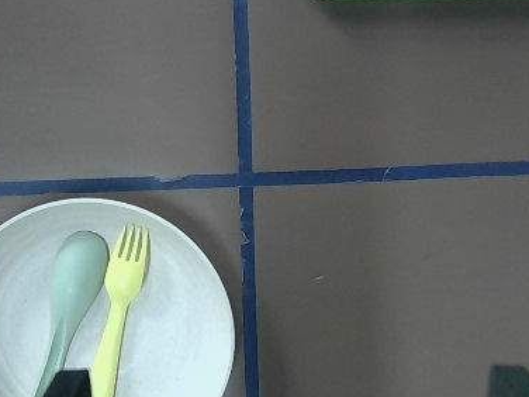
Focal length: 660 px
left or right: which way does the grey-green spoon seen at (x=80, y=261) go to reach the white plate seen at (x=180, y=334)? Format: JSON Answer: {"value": "right"}
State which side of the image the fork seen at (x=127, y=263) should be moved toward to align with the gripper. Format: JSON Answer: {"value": "right"}
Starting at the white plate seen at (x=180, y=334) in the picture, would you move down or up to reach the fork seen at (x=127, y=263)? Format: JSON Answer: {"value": "up"}
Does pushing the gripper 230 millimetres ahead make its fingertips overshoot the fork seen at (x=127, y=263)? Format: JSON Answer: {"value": false}
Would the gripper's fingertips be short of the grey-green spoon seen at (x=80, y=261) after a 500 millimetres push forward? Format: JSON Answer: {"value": false}
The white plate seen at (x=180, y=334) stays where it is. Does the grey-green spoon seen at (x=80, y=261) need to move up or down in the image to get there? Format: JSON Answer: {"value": "down"}
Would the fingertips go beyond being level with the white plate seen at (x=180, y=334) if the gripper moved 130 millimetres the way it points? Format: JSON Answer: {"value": false}
